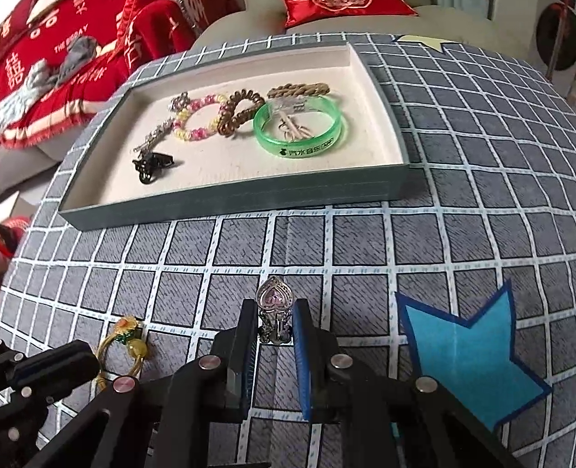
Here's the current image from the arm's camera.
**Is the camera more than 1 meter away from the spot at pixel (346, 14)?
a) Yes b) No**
b

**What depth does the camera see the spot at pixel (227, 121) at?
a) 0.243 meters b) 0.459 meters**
a

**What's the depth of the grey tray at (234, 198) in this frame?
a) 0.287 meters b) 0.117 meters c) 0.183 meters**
c

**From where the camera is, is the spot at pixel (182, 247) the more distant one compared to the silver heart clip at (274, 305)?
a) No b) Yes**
b

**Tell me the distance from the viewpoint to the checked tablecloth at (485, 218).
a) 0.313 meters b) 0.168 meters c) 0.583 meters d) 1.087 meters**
b

